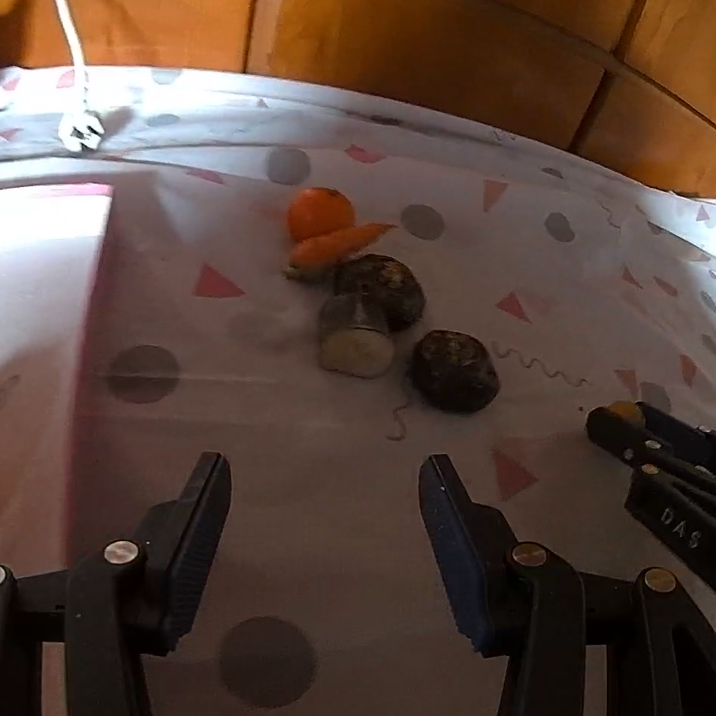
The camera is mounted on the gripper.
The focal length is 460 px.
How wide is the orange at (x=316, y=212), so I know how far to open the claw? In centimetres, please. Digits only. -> 3.6
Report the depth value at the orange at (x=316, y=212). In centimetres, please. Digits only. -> 24.3
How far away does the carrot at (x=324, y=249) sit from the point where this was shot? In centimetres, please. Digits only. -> 23.1
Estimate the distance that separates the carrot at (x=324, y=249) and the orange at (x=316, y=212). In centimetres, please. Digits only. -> 2.7
